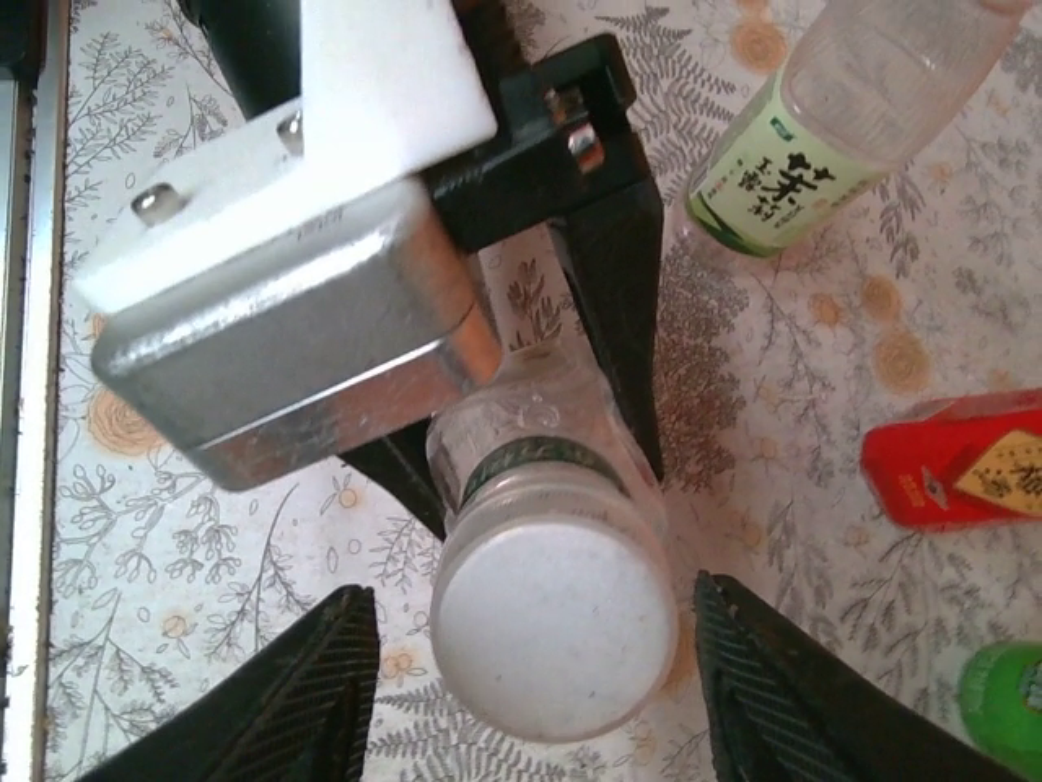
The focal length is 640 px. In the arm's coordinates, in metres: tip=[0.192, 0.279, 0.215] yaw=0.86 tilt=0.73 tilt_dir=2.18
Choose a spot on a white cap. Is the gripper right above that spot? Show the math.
White cap: pixel (551, 610)
Where the gripper would land: (520, 603)
Gap right in the picture ~ 0.005 m
Gap up in the picture ~ -0.001 m
Picture right, in the arm's axes = (cos(yaw), sin(yaw)) = (cos(0.86), sin(0.86)) = (0.652, 0.758)
Picture up, in the arm's axes = (-sin(yaw), cos(yaw)) = (-0.758, 0.652)
Move = gap right * picture right + gap up * picture up = 0.005 * (0.652, 0.758) + (-0.001) * (-0.758, 0.652) = (0.004, 0.003) m
Goal = tip + move = (0.192, 0.279) + (0.004, 0.003) = (0.196, 0.282) m
Distance to move = sqrt(0.004**2 + 0.003**2) = 0.005 m
Lined up (within 0.02 m)? 0.005 < 0.02, so yes
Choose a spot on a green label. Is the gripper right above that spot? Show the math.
Green label: pixel (775, 183)
Where the gripper would land: (520, 603)
Gap right in the picture ~ 0.135 m
Gap up in the picture ~ 0.159 m
Picture right, in the arm's axes = (cos(yaw), sin(yaw)) = (cos(0.86), sin(0.86)) = (0.652, 0.758)
Picture up, in the arm's axes = (-sin(yaw), cos(yaw)) = (-0.758, 0.652)
Move = gap right * picture right + gap up * picture up = 0.135 * (0.652, 0.758) + 0.159 * (-0.758, 0.652) = (-0.033, 0.206) m
Goal = tip + move = (0.192, 0.279) + (-0.033, 0.206) = (0.159, 0.485) m
Distance to move = sqrt((-0.033)**2 + 0.206**2) = 0.209 m
Lined up (within 0.02 m)? 0.209 >= 0.02, so no
